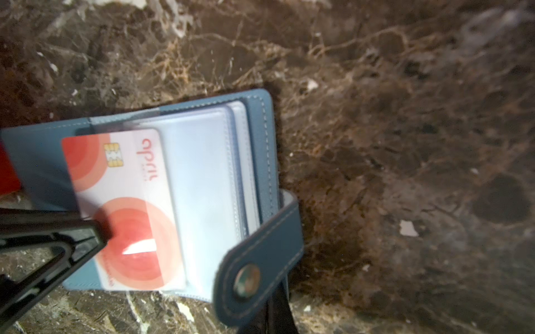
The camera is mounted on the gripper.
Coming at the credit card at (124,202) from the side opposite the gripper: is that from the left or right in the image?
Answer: left
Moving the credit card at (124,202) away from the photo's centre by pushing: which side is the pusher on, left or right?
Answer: right
